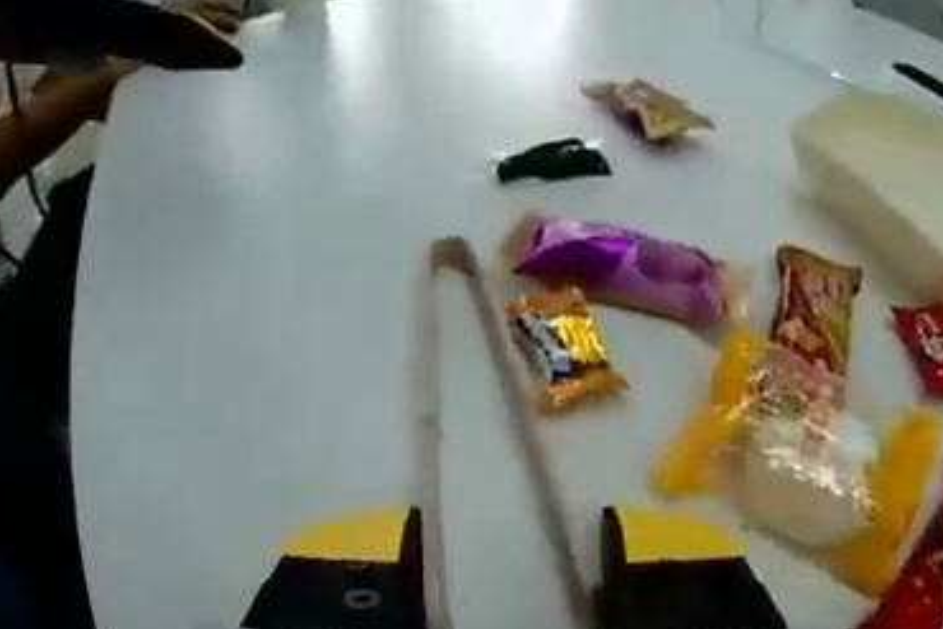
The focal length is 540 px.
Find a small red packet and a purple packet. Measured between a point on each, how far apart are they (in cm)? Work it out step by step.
Small red packet: at (931, 334), depth ~ 14.9 cm
Purple packet: at (620, 266), depth ~ 17.3 cm
Gap in the image plane ~ 11.6 cm
Depth gap = 17.3 - 14.9 = 2.4 cm
Distance = sqrt(gap in the image plane**2 + depth gap**2) = sqrt(11.6**2 + 2.4**2) = 11.8 cm
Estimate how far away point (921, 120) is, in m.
0.276
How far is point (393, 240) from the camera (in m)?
0.209
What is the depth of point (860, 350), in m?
0.158
